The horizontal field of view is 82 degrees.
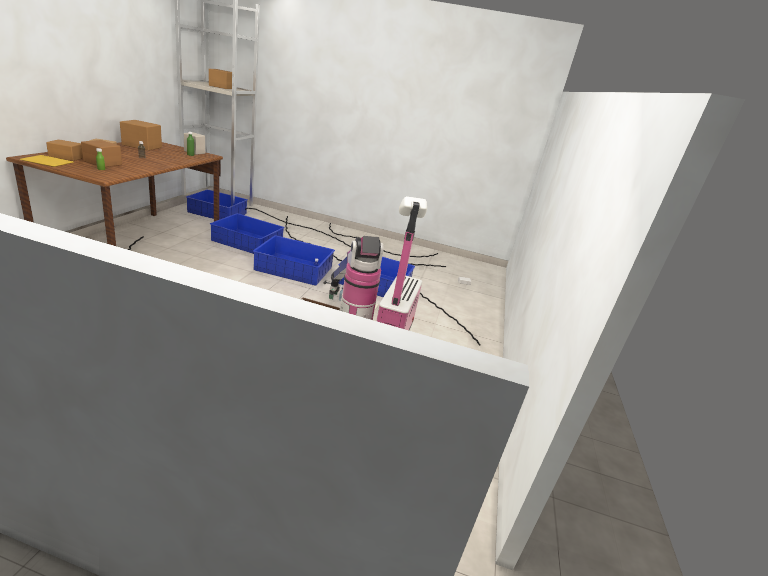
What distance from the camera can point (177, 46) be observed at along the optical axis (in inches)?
188.34

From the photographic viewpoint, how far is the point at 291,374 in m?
1.042

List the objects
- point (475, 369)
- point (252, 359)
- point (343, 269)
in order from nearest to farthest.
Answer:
point (475, 369) → point (252, 359) → point (343, 269)

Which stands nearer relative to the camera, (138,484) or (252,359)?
(252,359)

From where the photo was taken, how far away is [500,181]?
5.032m

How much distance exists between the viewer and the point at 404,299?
266.9 cm

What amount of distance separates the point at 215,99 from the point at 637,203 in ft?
17.872

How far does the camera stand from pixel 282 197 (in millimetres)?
5824

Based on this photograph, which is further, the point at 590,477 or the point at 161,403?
the point at 590,477

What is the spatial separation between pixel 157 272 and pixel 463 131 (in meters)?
4.471

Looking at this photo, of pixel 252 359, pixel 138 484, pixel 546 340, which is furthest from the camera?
pixel 546 340

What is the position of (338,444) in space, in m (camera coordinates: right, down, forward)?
(-0.113, 0.388, 1.093)

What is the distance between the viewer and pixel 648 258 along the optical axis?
1327 millimetres

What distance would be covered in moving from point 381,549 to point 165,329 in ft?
2.700

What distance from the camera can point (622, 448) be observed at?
285.1 cm

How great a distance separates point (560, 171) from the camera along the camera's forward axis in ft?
10.644

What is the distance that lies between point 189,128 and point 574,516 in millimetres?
5498

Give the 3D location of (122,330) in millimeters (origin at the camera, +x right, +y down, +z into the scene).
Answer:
(-672, 109, 1132)

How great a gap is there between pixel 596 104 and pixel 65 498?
315.7 centimetres

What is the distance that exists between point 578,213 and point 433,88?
315.8 centimetres

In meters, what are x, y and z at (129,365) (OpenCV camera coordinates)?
(-0.681, 0.207, 1.178)

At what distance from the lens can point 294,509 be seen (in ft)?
4.061

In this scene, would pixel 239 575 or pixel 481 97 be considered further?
pixel 481 97
